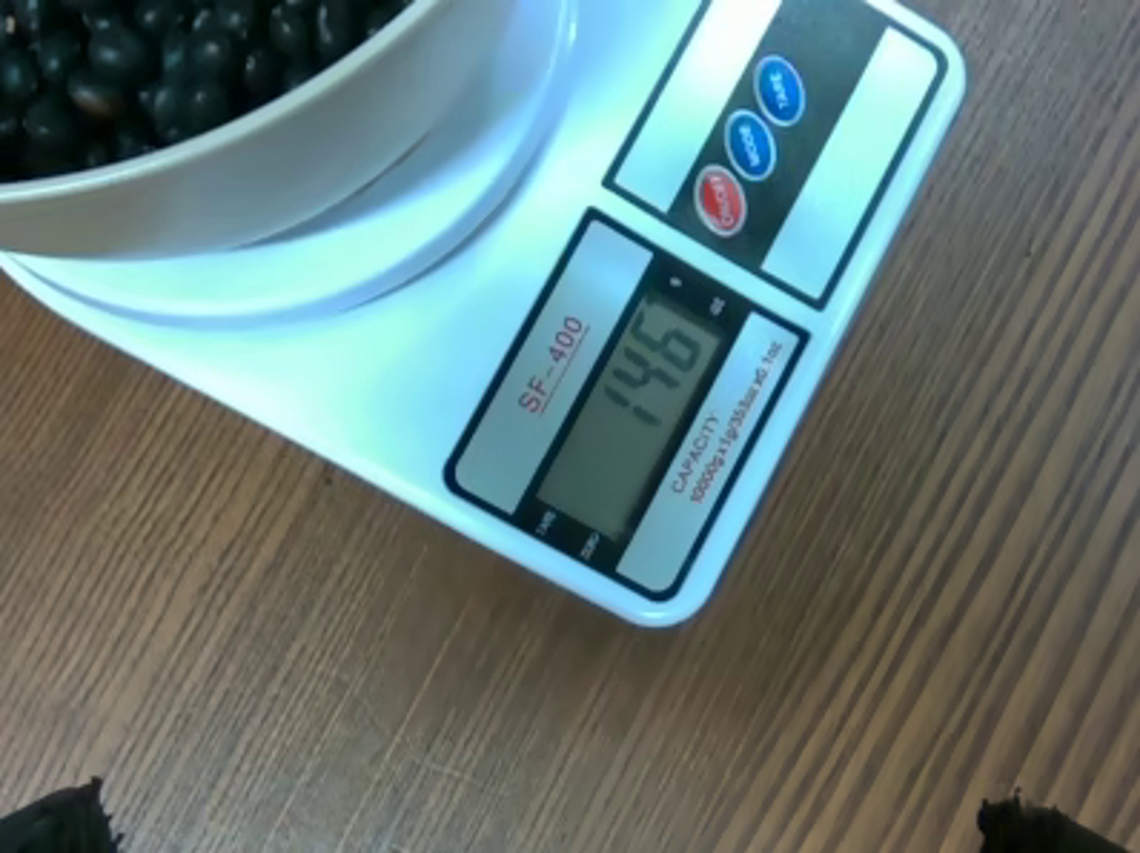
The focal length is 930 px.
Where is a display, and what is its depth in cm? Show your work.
Pixel: (608, 459)
Opposite edges: (579, 520), (683, 313)
Size in pixels = √((683 - 579)² + (520 - 313)²) = 232 px
Actual size ≈ 5.0 cm
Distance = focal length × actual size / size in pixels = 930 × 5.0 / 232 = 20.0 cm
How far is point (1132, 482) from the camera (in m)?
0.220
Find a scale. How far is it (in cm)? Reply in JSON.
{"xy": [539, 333], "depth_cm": 19.8}
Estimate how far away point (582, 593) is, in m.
0.198
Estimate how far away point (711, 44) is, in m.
0.204
